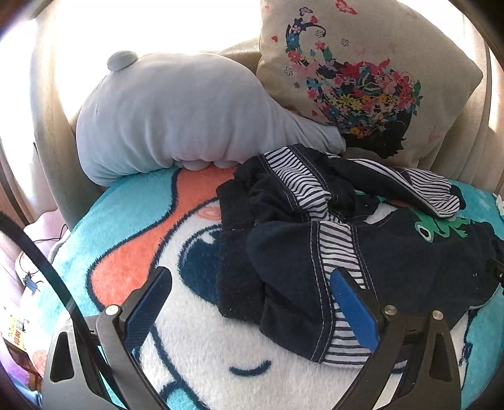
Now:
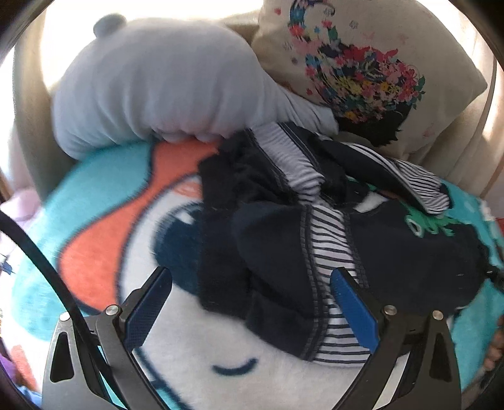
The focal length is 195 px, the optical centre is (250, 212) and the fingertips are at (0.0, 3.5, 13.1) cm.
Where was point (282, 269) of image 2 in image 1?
[292, 279]
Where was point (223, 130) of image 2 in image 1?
[238, 157]
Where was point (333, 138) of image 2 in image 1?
[341, 155]
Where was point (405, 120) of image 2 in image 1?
[407, 128]
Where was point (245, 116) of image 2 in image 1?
[257, 142]
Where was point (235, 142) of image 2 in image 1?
[250, 168]
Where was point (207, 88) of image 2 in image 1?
[219, 119]
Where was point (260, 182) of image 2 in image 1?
[273, 203]
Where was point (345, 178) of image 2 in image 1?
[353, 193]
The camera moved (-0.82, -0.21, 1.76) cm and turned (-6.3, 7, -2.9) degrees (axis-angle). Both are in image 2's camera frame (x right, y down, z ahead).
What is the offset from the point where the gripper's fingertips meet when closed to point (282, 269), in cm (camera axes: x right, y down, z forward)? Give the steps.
In image 1: (292, 279)
Lens distortion: small
With the camera's turn undone = (292, 279) rotated by (6.3, -7, 2.9) degrees = (264, 256)
Shift in x = 264 - 282 = -18 px
Pixels from centre = 264 - 250 = 14 px
Depth = (focal length × move right - pixels from centre × move ahead) / shift = (195 × (-0.82) - 14 × 1.76) / (-18) = (-159.9 - 24.64) / (-18) = -184.54 / (-18) = 10.3 cm
Right of the camera ≈ 1.8 cm
Down from the camera ≈ 3.2 cm
Offset = (right, down, depth) - fingertips = (1.8, 3.2, 10.3) - (0.0, 3.5, 13.1) = (1.8, -0.3, -2.8) cm
Would the fingertips close on that exact spot? maybe
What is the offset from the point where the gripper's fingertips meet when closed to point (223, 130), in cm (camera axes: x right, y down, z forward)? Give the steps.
In image 1: (238, 157)
Lens distortion: small
With the camera's turn undone = (238, 157) rotated by (6.3, -7, 2.9) degrees = (216, 131)
Shift in x = 216 - 223 = -7 px, too small to triangulate
Depth ≈ 22.7 cm
Right of the camera ≈ -3.4 cm
Down from the camera ≈ -10.3 cm
Offset = (right, down, depth) - fingertips = (-3.4, -10.3, 22.7) - (0.0, 3.5, 13.1) = (-3.4, -13.8, 9.6) cm
Would the fingertips close on that exact spot? no
